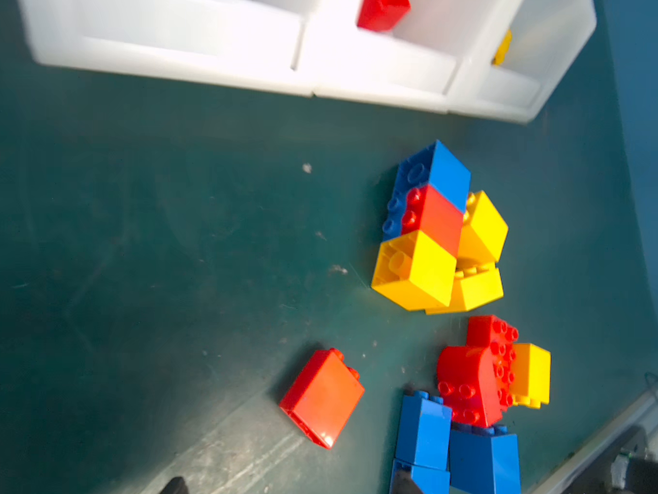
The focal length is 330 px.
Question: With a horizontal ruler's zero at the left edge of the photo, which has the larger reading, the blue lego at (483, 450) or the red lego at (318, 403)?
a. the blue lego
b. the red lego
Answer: a.

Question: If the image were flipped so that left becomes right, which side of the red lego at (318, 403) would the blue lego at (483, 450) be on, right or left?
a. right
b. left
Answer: b.

